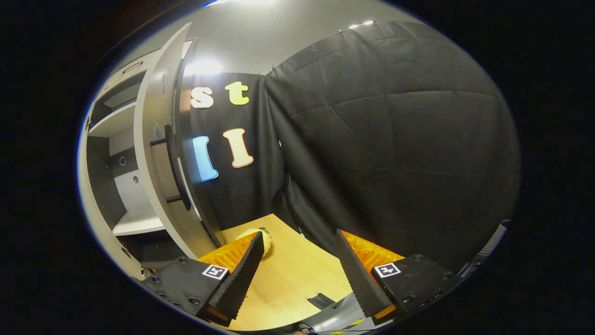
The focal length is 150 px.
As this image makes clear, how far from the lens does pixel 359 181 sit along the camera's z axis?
0.71 meters

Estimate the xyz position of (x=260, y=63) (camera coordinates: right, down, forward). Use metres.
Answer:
(-0.407, -1.315, 1.155)

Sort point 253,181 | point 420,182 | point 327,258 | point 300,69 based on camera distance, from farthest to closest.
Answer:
point 253,181 > point 300,69 > point 327,258 > point 420,182

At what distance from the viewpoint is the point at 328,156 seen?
2.720 ft

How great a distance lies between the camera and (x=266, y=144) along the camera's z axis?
1.14m

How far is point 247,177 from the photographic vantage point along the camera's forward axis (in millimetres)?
1039

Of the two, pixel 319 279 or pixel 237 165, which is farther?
pixel 237 165

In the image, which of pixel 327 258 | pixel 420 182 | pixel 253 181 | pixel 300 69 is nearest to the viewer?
pixel 420 182

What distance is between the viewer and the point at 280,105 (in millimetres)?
1052

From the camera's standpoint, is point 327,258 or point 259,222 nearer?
point 327,258

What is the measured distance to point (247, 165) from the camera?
1.04 m

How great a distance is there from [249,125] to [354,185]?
92.2 centimetres

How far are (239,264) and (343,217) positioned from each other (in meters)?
0.87

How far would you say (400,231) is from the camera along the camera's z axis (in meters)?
0.54

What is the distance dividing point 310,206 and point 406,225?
2.304 ft

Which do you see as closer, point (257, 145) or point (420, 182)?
point (420, 182)

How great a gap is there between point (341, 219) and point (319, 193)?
0.25 m

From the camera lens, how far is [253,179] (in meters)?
1.07

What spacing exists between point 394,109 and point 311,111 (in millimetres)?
495

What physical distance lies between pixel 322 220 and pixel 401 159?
0.74m

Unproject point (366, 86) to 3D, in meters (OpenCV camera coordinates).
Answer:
(0.324, -0.443, 0.522)

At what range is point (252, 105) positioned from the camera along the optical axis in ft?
3.64

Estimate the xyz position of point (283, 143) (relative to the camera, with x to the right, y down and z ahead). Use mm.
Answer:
(-104, -235, 1100)
